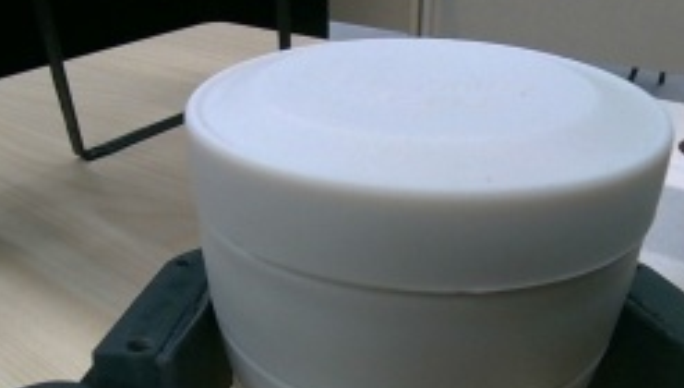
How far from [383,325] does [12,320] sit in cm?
20.0

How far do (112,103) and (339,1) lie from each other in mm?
1343

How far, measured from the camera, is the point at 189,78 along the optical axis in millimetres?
450

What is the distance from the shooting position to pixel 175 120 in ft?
1.220

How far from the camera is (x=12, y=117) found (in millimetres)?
381

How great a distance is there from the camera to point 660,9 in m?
1.173

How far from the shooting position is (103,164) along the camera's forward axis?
0.323m

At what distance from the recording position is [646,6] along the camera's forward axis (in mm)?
1188

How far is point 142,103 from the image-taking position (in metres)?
0.404

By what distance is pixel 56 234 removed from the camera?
26.5 cm

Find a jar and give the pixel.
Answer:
(427, 259)

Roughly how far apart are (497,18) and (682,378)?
1.431 metres

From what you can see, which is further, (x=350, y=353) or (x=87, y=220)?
(x=87, y=220)

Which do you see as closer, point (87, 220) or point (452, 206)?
point (452, 206)

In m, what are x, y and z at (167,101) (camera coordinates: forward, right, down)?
(0.411, -0.117, -0.062)

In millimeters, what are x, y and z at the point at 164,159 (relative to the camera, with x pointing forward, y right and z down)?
(331, -97, -18)

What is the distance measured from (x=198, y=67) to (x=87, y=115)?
0.362 feet
